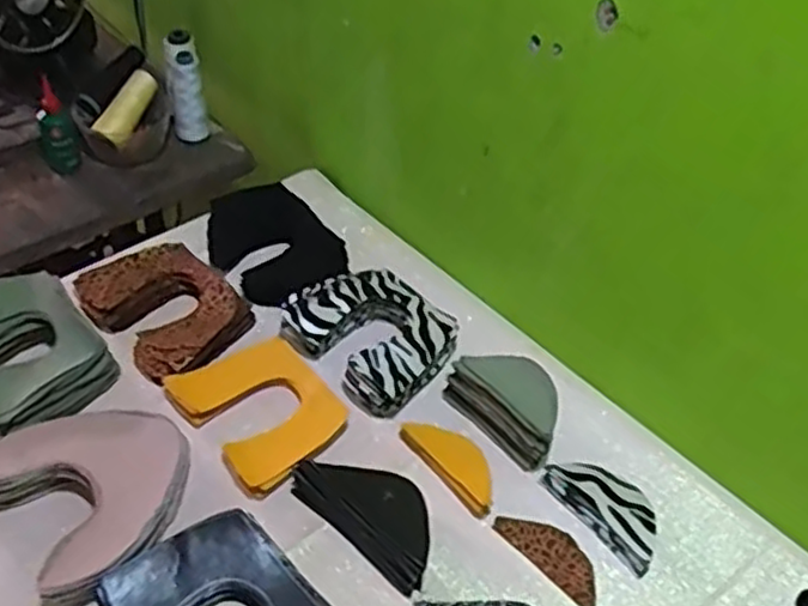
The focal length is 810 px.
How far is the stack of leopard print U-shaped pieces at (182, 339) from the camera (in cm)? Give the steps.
Edges: (120, 257), (216, 357)
True size: about 14.8 cm
Apparent size = sqrt((216 - 120)^2 + (357 - 257)^2) = 139 px
Depth = focal length * true size / apparent size = 810 * 14.8 / 139 = 86.2 cm
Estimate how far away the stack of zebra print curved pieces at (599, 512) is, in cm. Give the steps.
Edges: (547, 465), (650, 564)
True size: about 12.7 cm
Apparent size = sqrt((650 - 547)^2 + (564 - 465)^2) = 143 px
Depth = focal length * true size / apparent size = 810 * 12.7 / 143 = 71.9 cm
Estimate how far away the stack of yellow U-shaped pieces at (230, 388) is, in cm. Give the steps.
Edges: (167, 377), (266, 495)
True size: about 14.7 cm
Apparent size = sqrt((266 - 167)^2 + (495 - 377)^2) = 154 px
Depth = focal length * true size / apparent size = 810 * 14.7 / 154 = 77.3 cm
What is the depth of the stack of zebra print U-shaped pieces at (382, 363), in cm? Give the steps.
Edges: (291, 294), (409, 402)
True size: about 16.2 cm
Apparent size = sqrt((409 - 291)^2 + (402 - 294)^2) = 160 px
Depth = focal length * true size / apparent size = 810 * 16.2 / 160 = 82.0 cm
